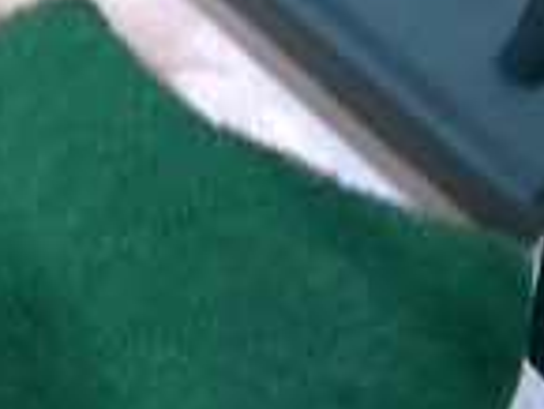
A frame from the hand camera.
is point (343, 103) nearer to camera compared to point (272, 275)
Answer:
no
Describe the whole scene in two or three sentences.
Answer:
A piece of soft, fuzzy green material fills most of the view. Behind it are a pale surface and a brownish strip running diagonally, with a blurry blue area in the upper right. Some dark shapes show at the right edge.
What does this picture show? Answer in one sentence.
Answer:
It shows a close-up of a green, fuzzy-textured piece of material in front of a blurry pale and blue background.
i need the depth for point (88, 268)
No need to be exact. Reply in plain English.
Answer:
Somewhere near 102 millimetres.
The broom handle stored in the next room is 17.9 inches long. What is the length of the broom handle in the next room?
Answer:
The broom handle is 17.9 inches long.
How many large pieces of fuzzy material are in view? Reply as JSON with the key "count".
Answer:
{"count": 1}
In this picture, how far from the camera is the point located at (166, 335)? No need to be exact. Reply in plain English.
Answer:
99 millimetres from the camera.
